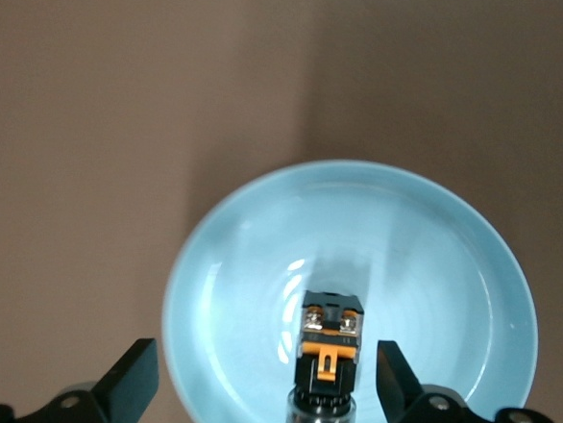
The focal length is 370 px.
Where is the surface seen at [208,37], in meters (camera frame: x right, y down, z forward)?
(-0.037, -0.089, 0.191)

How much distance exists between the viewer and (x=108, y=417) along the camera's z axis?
10.5 cm

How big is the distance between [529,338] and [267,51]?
0.188 metres

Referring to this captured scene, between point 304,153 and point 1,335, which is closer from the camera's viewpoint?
point 304,153

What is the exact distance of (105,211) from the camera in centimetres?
21.5

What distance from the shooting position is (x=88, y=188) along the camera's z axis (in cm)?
21.4

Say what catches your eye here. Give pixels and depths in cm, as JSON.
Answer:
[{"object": "blue plate", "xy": [231, 273], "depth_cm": 19.9}, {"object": "orange switch", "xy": [331, 360], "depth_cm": 16.7}]

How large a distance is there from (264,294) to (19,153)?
0.536 ft

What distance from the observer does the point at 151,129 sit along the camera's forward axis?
203 mm

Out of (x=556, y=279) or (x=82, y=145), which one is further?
(x=82, y=145)

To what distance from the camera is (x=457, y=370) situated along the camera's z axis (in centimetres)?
19.0

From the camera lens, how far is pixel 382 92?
7.16 inches

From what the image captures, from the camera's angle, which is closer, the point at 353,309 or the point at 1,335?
the point at 353,309

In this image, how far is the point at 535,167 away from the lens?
17.6 centimetres

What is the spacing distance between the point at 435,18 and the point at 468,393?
0.189m

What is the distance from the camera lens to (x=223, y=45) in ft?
0.626

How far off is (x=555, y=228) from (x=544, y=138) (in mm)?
44

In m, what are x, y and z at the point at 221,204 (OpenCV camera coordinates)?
(-0.030, -0.004, 0.189)
